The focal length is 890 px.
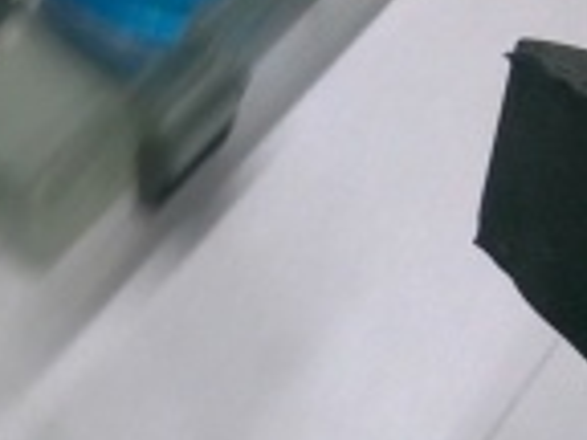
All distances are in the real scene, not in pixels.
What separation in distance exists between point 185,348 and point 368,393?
0.115 ft

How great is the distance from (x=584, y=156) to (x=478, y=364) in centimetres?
9.3

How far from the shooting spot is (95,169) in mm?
156

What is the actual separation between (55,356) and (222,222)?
44mm

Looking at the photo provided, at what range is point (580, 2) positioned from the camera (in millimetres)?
229

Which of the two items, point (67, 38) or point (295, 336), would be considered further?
point (67, 38)

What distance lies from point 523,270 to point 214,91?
0.076m

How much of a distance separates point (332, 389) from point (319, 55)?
78 mm

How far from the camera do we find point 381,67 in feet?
0.692

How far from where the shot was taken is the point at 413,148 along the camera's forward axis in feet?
0.664

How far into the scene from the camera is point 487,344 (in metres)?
0.184

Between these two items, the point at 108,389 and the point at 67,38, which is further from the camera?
the point at 67,38

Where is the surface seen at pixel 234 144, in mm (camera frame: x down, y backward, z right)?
(-17, -195, -13)

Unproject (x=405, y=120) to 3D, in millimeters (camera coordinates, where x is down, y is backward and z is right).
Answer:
(-22, -205, 23)

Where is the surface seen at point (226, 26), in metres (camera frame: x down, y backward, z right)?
(-0.036, -0.166, -0.013)

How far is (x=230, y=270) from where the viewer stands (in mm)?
181

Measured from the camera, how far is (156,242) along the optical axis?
0.181 meters

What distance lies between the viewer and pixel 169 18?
7.82 inches

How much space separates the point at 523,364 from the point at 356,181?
1.88 inches

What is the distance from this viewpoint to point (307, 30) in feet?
0.698
